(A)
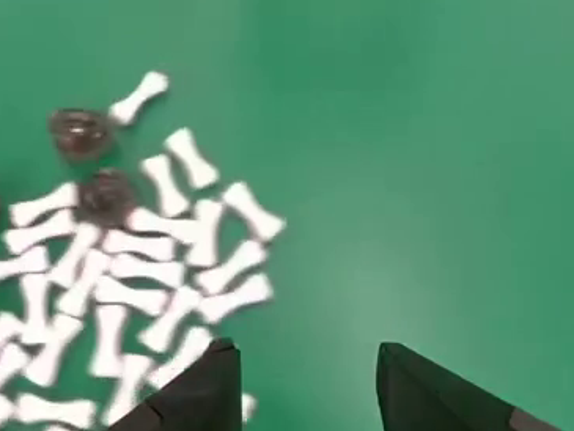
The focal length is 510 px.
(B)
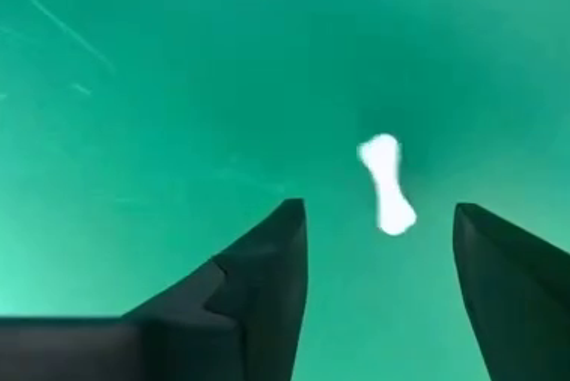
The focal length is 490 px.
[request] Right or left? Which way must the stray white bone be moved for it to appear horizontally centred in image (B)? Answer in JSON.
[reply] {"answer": "left"}
